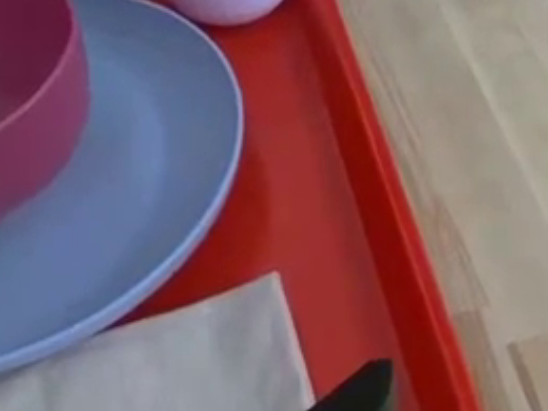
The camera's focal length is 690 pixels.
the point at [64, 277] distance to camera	13.9 inches
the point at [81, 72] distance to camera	13.6 inches
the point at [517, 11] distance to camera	17.6 inches
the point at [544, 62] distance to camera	16.2 inches
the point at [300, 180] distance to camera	14.9 inches
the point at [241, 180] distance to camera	15.1 inches
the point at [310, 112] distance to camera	16.1 inches
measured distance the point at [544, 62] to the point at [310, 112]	5.9 inches
